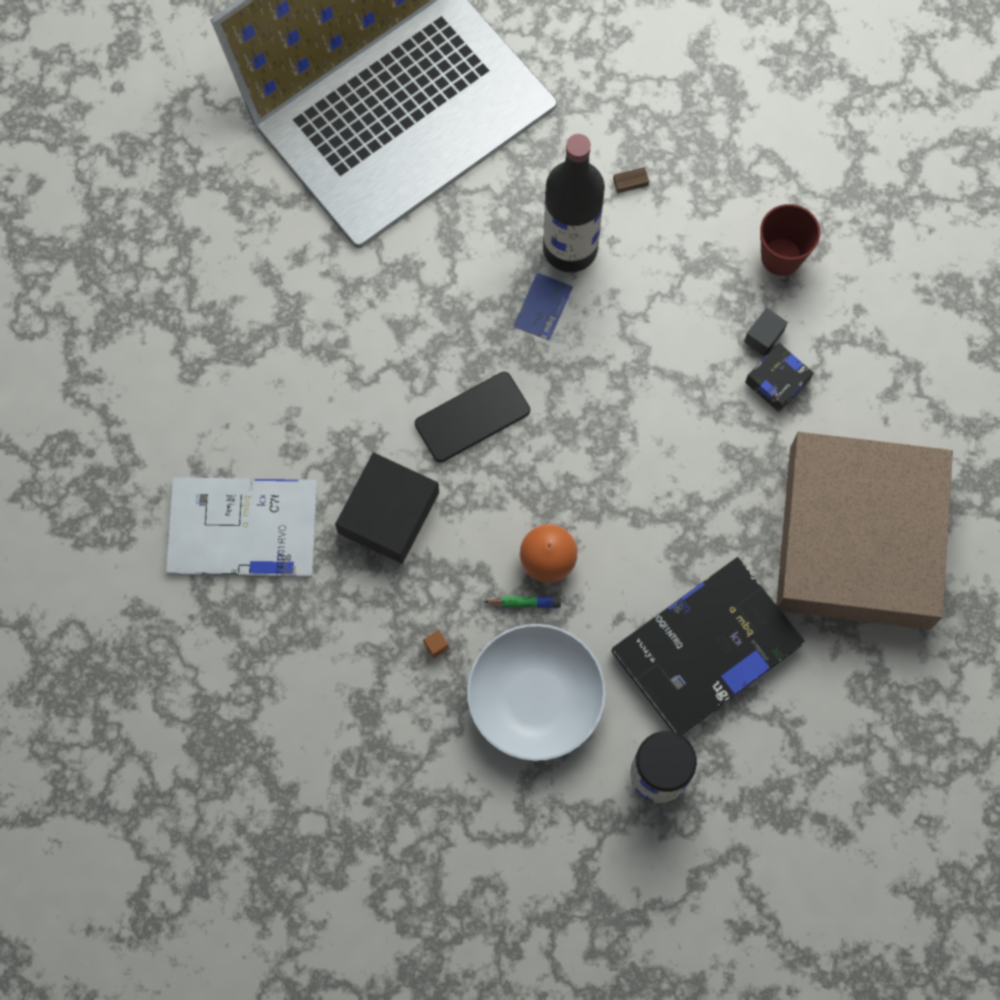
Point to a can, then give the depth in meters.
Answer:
(663, 766), 2.251 meters

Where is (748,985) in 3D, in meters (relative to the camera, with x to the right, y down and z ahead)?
(0.304, 0.593, 2.285)

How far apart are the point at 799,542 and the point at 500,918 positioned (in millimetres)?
601

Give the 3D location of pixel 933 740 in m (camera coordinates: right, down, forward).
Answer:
(0.549, 0.305, 2.369)

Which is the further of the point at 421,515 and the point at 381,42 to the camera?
the point at 381,42

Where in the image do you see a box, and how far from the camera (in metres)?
[387,507], 2.409 metres

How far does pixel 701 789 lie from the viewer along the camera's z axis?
2.353m

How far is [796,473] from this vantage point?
2.396m

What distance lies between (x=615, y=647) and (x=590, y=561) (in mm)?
126

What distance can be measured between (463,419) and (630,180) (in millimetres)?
414

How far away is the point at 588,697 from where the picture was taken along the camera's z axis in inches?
93.31

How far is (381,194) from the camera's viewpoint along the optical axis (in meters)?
2.573

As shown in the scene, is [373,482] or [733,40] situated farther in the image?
[733,40]

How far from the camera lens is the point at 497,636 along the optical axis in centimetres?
236.8

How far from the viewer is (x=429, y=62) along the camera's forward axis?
8.627 feet

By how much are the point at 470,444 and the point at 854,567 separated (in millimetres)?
524

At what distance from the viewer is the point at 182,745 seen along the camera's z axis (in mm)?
2371

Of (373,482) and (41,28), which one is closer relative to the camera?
(373,482)

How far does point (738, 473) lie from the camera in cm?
247.0
